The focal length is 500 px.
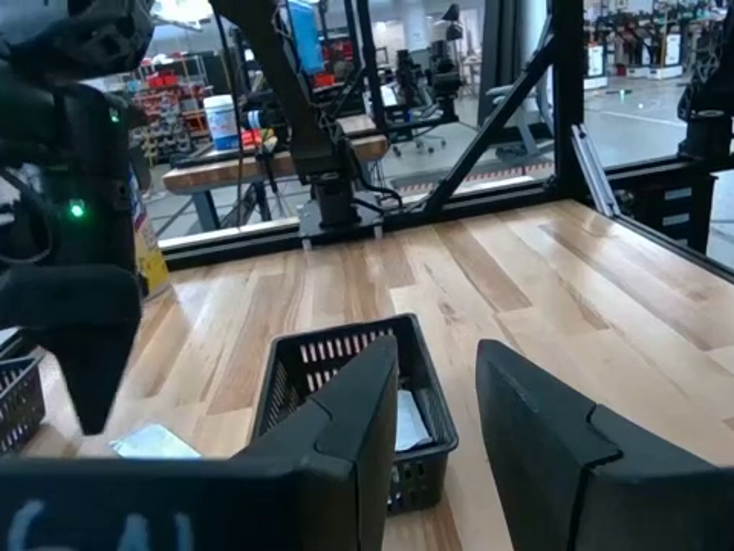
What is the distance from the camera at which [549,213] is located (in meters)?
0.70

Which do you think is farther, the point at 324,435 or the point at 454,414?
the point at 454,414

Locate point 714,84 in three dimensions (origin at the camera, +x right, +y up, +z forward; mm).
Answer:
(478, 262, 644)

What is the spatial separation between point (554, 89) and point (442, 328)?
44.7cm

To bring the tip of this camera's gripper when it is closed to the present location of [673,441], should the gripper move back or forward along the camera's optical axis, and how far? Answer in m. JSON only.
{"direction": "forward", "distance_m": 0.181}

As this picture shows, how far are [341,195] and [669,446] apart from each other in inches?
27.39

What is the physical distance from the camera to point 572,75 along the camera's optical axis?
0.69m

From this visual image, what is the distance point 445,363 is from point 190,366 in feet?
0.81

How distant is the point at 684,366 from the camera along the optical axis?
1.150 ft

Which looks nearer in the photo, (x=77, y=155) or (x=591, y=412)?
(x=591, y=412)

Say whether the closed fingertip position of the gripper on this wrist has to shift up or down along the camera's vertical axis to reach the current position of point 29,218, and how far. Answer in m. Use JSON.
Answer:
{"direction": "up", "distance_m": 0.052}

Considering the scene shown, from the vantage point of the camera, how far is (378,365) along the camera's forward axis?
0.295 feet

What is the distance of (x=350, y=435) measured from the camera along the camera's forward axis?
2.53 inches

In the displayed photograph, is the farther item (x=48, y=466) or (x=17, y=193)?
(x=17, y=193)

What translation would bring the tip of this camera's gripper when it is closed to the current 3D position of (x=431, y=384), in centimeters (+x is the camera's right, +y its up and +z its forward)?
(2.4, -4.8, 20.1)

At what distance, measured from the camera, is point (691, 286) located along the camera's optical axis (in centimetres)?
45.2

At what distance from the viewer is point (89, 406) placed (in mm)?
299

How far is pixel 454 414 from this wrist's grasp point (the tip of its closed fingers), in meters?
0.26

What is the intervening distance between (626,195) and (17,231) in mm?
726

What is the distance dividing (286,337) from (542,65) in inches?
21.70

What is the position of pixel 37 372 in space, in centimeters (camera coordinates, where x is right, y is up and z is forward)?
(-27.5, -8.2, 43.1)

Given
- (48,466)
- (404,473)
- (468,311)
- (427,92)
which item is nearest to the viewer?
(48,466)

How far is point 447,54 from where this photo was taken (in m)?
3.23

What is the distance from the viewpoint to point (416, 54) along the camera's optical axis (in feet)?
10.53

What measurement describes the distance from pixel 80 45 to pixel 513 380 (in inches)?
12.49

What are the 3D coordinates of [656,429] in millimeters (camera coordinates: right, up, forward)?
(185, -98, 301)

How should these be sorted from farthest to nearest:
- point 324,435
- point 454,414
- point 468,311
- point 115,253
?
point 468,311 → point 454,414 → point 115,253 → point 324,435
